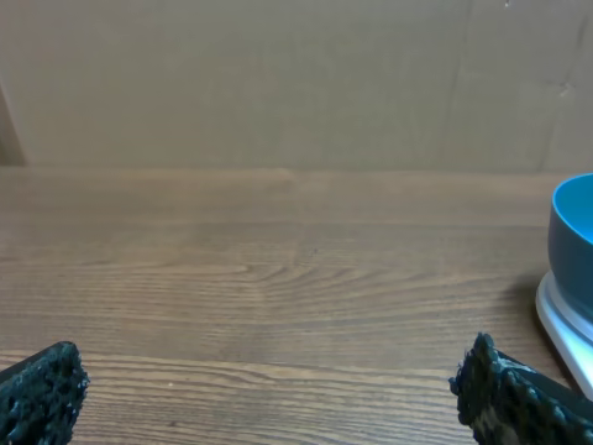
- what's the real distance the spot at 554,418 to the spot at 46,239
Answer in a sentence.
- I get 0.515 meters.
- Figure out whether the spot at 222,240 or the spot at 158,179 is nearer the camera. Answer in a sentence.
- The spot at 222,240 is in front.
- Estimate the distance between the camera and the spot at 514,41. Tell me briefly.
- 0.525 meters from the camera.
